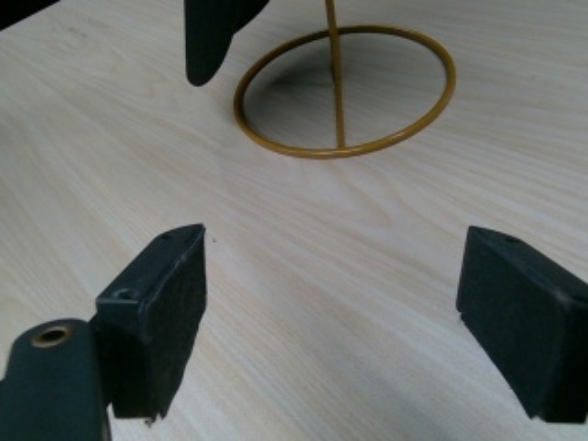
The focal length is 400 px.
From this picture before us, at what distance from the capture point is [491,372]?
0.154 metres

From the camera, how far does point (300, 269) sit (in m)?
0.202

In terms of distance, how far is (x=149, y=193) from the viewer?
10.26 inches

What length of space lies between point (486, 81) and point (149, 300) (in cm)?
26.9

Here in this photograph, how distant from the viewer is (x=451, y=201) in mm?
210

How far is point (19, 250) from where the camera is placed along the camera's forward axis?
0.828 ft

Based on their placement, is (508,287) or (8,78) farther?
(8,78)

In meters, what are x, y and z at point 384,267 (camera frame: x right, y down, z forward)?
(0.044, 0.023, 0.194)

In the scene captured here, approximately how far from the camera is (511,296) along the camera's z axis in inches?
2.97

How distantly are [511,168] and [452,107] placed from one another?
0.061m

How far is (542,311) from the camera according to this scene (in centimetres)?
6.7

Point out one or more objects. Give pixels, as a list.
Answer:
- stand ring (346, 90)

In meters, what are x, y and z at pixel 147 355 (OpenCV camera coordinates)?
(-0.025, 0.023, 0.067)

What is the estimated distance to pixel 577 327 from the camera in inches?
2.44

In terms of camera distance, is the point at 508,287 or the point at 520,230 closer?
the point at 508,287

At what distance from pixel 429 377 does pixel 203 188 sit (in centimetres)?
16.9

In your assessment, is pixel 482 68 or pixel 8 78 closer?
pixel 482 68

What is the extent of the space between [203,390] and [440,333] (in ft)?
0.344
